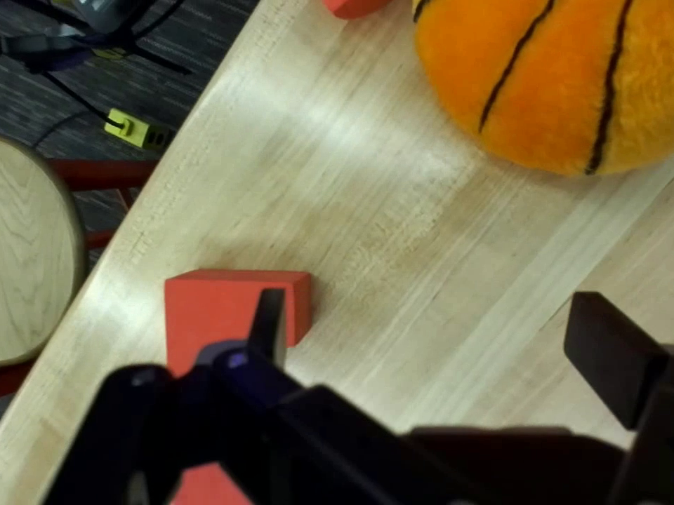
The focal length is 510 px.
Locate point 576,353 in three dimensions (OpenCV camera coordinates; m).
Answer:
(0.072, 0.030, 0.156)

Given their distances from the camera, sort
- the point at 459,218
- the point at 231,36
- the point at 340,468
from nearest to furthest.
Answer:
the point at 340,468
the point at 459,218
the point at 231,36

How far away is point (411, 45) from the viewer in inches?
10.64

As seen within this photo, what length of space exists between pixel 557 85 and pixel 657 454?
13.1 centimetres

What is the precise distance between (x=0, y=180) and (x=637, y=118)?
0.775 metres

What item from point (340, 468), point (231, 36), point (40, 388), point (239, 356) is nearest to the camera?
point (340, 468)

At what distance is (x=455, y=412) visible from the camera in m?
0.287

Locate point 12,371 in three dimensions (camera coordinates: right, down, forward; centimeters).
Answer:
(-67.2, 24.7, 106.6)

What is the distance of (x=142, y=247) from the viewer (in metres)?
0.316

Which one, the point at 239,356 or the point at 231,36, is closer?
the point at 239,356

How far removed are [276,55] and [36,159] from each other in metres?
0.549

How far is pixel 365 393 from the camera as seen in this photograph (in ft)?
0.972

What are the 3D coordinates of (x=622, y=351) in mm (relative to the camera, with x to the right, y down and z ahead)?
(73, 25, 132)

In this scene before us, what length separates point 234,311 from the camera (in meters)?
0.269

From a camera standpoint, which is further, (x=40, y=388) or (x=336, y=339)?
(x=40, y=388)

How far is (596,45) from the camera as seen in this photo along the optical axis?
16.3 cm

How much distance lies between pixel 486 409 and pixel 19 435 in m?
0.311

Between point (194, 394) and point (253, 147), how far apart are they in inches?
8.11

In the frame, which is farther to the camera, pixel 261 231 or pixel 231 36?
pixel 231 36

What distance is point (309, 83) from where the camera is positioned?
283mm

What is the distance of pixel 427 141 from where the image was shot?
10.76 inches

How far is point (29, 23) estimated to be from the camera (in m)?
1.391

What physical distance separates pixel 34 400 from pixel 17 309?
1.478ft
